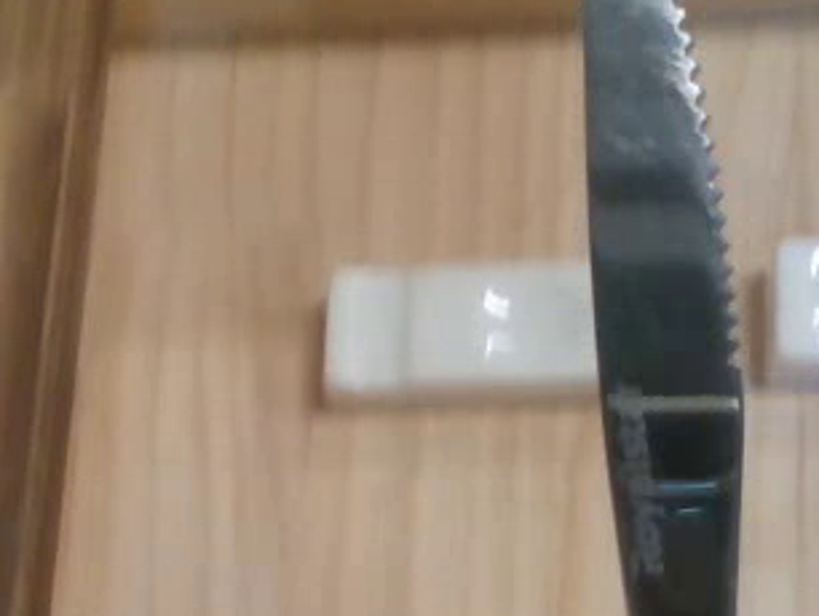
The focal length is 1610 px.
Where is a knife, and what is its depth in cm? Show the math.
Pixel: (659, 247)
Opposite edges: (597, 356), (735, 345)
Size in the image = sqrt((735 - 597)^2 + (356 - 345)^2) = 138 px
Real size: about 1.4 cm
Distance from the camera = focal length * real size / size in the image = 1610 * 1.4 / 138 = 16.3 cm
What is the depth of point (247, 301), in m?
0.430
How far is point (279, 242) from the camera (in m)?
0.433
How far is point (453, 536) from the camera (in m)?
0.405
